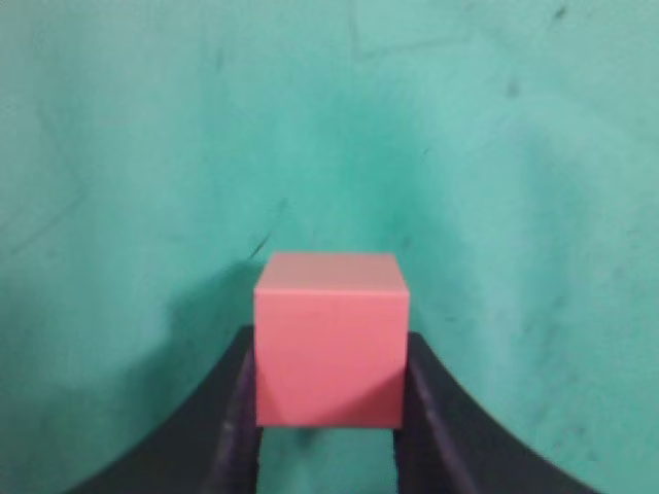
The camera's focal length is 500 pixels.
Question: What gripper opening do I need for the cube block?
1. 1.6 cm 2. 3.2 cm
Answer: 2. 3.2 cm

Question: Please tell me the depth of the cube block as seen from the camera.
1. 4.0 cm 2. 17.2 cm 3. 10.6 cm 4. 6.5 cm
Answer: 3. 10.6 cm

